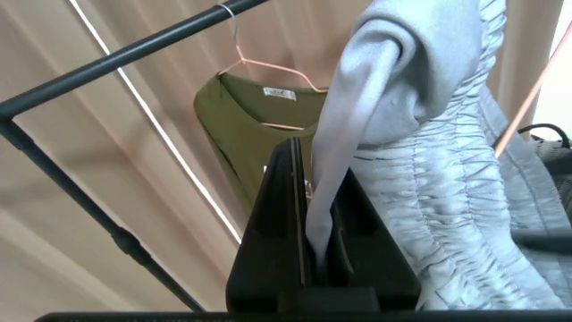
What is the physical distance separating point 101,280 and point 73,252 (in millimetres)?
136

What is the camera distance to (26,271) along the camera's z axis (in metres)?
0.726

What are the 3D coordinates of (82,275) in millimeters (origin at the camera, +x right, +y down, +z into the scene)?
(-558, 319, 795)

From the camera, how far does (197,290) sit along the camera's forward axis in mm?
979

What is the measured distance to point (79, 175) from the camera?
0.636m

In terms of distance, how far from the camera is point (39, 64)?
1.652 feet

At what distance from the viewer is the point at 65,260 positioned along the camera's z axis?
74.9cm

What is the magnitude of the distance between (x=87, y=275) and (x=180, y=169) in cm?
42.3

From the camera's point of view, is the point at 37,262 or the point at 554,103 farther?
the point at 554,103

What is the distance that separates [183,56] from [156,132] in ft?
0.600

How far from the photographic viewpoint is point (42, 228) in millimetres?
683

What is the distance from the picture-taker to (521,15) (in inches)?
32.50

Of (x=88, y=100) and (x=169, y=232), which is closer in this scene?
(x=88, y=100)

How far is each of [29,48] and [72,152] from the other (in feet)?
0.695

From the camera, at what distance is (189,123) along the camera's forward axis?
0.668 meters

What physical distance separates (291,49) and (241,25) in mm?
123

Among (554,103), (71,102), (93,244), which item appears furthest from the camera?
(554,103)

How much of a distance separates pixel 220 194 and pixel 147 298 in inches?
17.93

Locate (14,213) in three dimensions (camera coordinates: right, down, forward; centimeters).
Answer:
(-60.1, 11.6, 64.0)

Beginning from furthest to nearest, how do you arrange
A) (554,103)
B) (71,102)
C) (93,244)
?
(554,103)
(93,244)
(71,102)

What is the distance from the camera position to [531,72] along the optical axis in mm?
986

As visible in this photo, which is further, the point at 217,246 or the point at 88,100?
the point at 217,246

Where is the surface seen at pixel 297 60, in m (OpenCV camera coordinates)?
(0.032, -0.232, 0.663)
